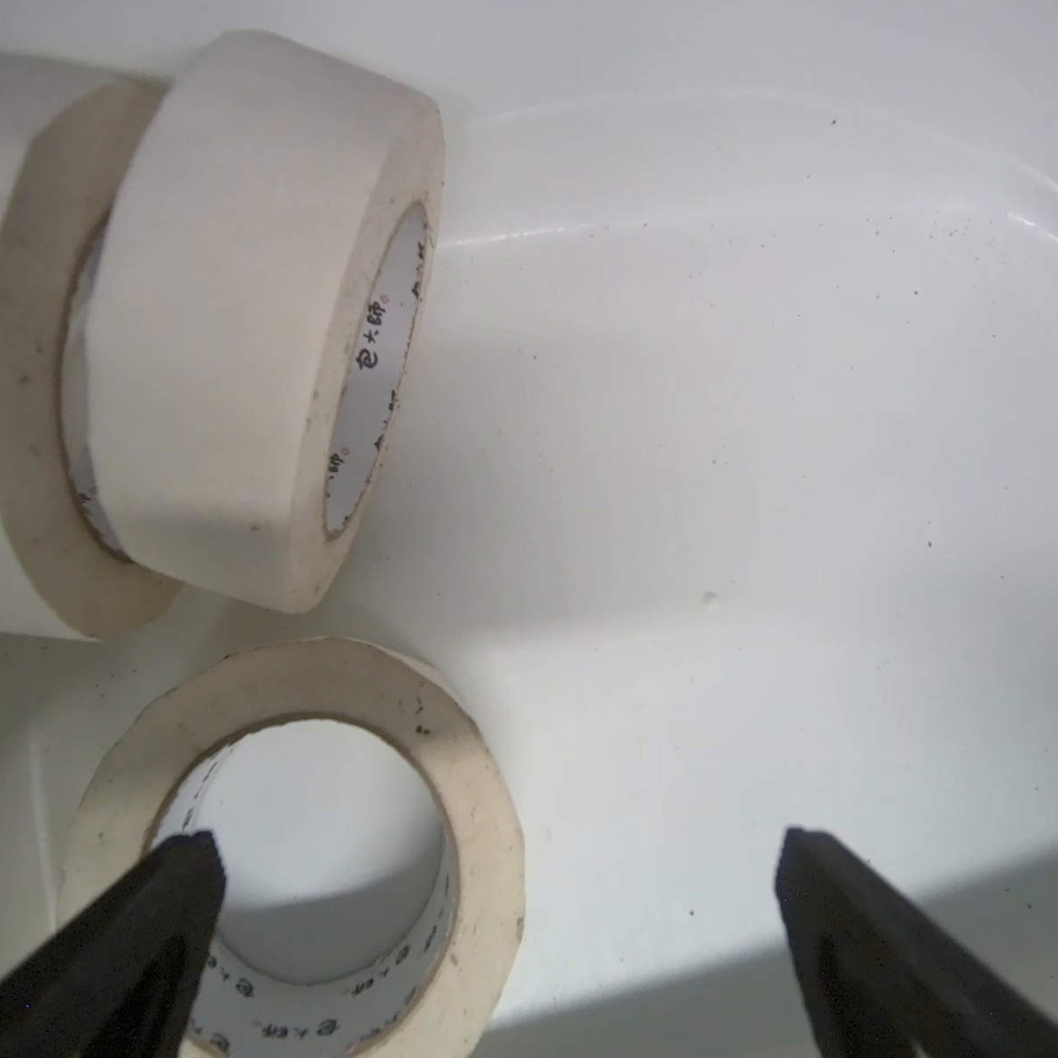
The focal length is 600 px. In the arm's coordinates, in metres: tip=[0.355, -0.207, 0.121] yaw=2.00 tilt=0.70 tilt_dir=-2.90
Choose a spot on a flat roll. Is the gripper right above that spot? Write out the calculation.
Flat roll: at (470, 787)
Going straight down, the gripper lands at: (453, 780)
Offset right in the image ≈ 0.005 m
Offset up in the image ≈ -0.002 m
Image right, in the arm's axes = (cos(yaw), sin(yaw)) = (cos(2.00), sin(2.00)) = (-0.416, 0.909)
Image up, in the arm's axes = (-sin(yaw), cos(yaw)) = (-0.909, -0.416)
Move = offset right × image right + offset up × image up = 0.005 × (-0.416, 0.909) + (-0.002) × (-0.909, -0.416) = (0.000, 0.005) m
Target = tip + move = (0.355, -0.207) + (0.000, 0.005) = (0.355, -0.202) m
Length of the move = √(0.000² + 0.005²) = 0.005 m
Lined up (within 0.02 m)? 0.005 < 0.02, so yes
